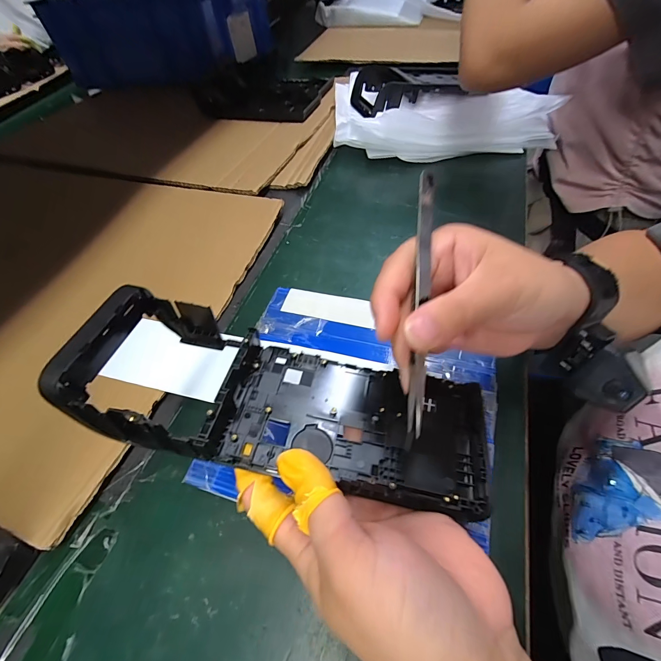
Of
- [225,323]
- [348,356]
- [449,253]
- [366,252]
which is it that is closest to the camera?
[449,253]

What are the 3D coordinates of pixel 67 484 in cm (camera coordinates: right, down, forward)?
(-19.5, 11.4, 24.4)

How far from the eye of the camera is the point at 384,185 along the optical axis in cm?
43.6

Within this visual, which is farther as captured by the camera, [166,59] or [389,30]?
[389,30]

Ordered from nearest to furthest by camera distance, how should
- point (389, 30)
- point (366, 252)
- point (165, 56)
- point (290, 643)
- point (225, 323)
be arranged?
point (290, 643), point (225, 323), point (366, 252), point (165, 56), point (389, 30)

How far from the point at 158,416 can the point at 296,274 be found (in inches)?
7.32

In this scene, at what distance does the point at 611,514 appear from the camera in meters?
0.19

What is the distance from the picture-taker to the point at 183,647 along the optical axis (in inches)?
7.47

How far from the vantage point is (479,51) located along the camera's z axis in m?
0.34

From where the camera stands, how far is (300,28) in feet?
3.53

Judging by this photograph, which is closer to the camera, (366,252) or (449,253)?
(449,253)

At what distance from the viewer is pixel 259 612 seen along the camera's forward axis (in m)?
0.20

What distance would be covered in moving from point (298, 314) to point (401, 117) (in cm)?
33.3

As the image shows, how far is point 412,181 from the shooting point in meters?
0.44

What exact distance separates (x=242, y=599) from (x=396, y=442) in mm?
139

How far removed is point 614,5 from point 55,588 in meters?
0.64

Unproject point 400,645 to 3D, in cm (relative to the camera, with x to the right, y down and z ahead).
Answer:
(2.2, 10.0, 10.5)

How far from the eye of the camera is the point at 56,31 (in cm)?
67.6

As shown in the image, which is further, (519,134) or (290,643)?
(519,134)

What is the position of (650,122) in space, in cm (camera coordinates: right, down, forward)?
(40.2, -26.1, 41.3)

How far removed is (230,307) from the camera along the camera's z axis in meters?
0.33

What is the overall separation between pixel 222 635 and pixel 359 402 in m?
0.16

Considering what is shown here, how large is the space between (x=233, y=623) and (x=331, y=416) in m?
0.14
